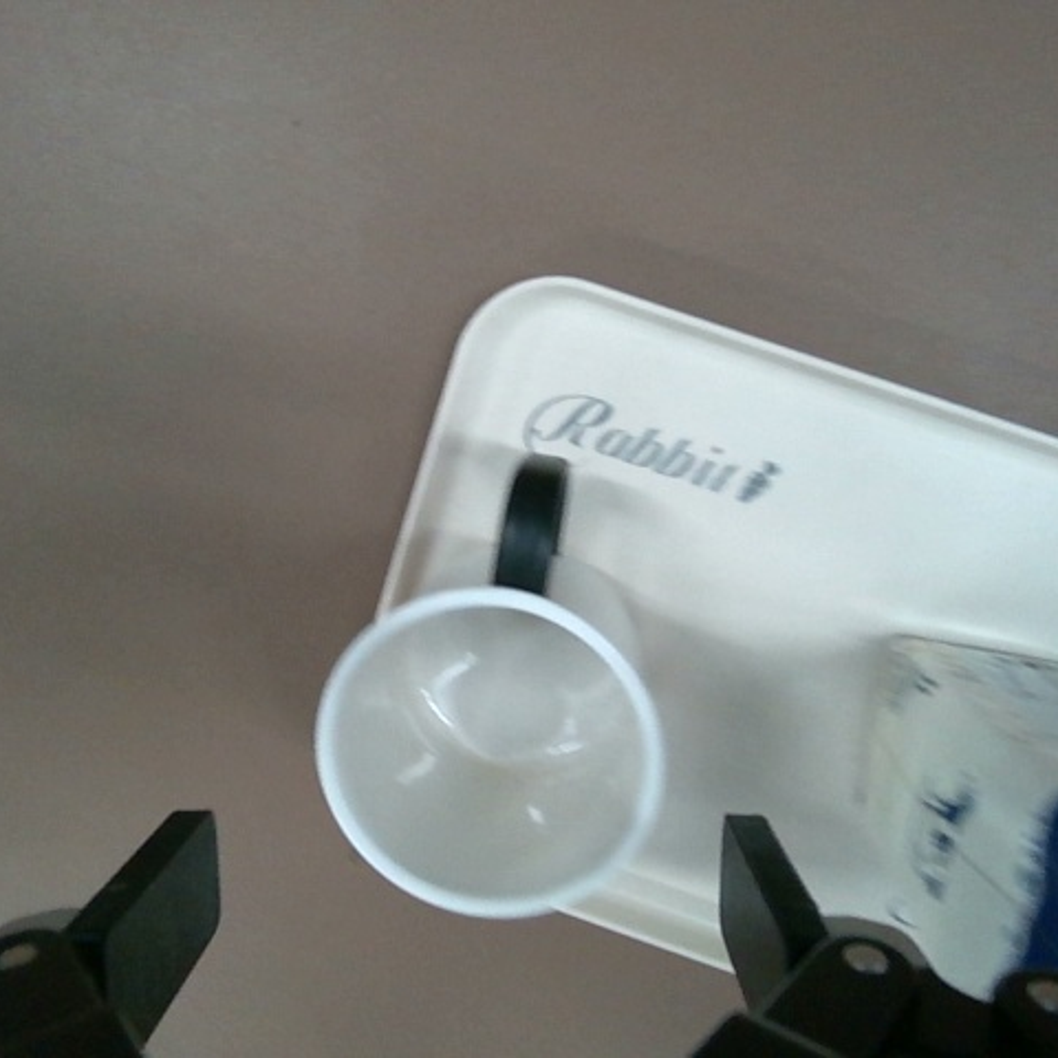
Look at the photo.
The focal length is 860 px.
**Question:** Jaw opening for the cup at [486, 750]?
(A) 3.3 inches
(B) 4.7 inches
**Answer:** B

**Question:** Which one is more distant from the lens: the milk at [1043, 803] or the cup at [486, 750]?
(A) the milk
(B) the cup
**Answer:** B

